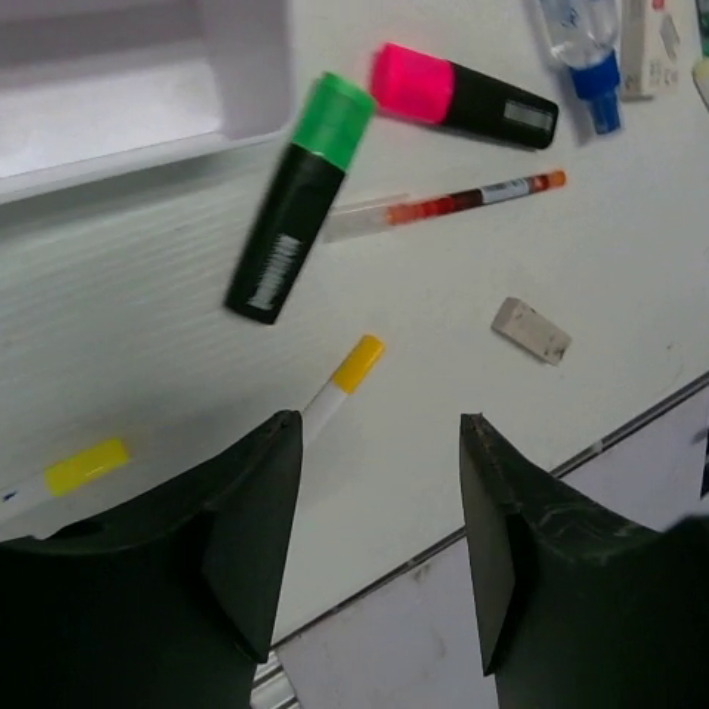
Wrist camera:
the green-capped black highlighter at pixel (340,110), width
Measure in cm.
About 2.5 cm.
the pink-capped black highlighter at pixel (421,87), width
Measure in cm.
About 2.6 cm.
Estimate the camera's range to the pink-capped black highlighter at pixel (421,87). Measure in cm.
About 24.5 cm.
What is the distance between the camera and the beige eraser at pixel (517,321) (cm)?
About 32.5 cm.
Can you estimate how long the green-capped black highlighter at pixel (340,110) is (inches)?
About 4.1 in.
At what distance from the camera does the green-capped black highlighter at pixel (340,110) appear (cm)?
About 23.0 cm.
